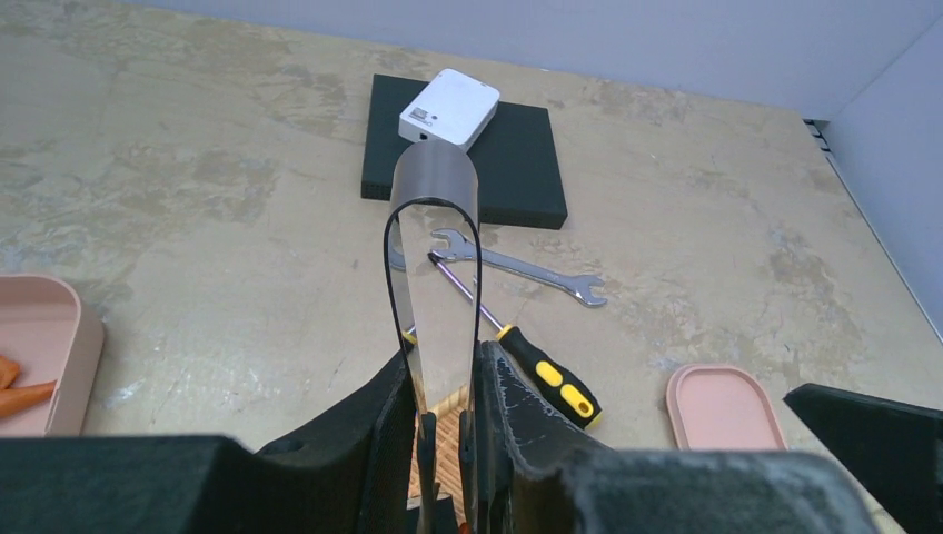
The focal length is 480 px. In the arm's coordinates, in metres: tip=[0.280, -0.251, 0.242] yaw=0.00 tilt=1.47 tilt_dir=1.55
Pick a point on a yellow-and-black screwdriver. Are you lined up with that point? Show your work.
Yellow-and-black screwdriver: at (564, 389)
Going straight down, the gripper lands at: (399, 493)
Gap right in the image ≈ 0.116 m
Gap up in the image ≈ 0.071 m
Image right, in the arm's axes = (cos(yaw), sin(yaw)) = (cos(0.00), sin(0.00)) = (1.000, 0.000)
Image up, in the arm's axes = (-sin(yaw), cos(yaw)) = (0.000, 1.000)
Move = gap right × image right + gap up × image up = 0.116 × (1.000, 0.000) + 0.071 × (0.000, 1.000) = (0.116, 0.071) m
New position = tip + move = (0.280, -0.251) + (0.116, 0.071) = (0.396, -0.180) m
Length of the move = √(0.116² + 0.071²) = 0.136 m
Lined up (within 0.02 m)? 0.136 ≥ 0.02, so no
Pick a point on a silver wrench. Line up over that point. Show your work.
Silver wrench: at (577, 284)
Going straight down, the gripper lands at: (399, 493)
Gap right in the image ≈ 0.149 m
Gap up in the image ≈ 0.186 m
Image right, in the arm's axes = (cos(yaw), sin(yaw)) = (cos(0.00), sin(0.00)) = (1.000, 0.000)
Image up, in the arm's axes = (-sin(yaw), cos(yaw)) = (0.000, 1.000)
Move = gap right × image right + gap up × image up = 0.149 × (1.000, 0.000) + 0.186 × (0.000, 1.000) = (0.149, 0.186) m
New position = tip + move = (0.280, -0.251) + (0.149, 0.186) = (0.429, -0.065) m
Length of the move = √(0.149² + 0.186²) = 0.238 m
Lined up to begin with (within 0.02 m)? 0.238 ≥ 0.02, so no
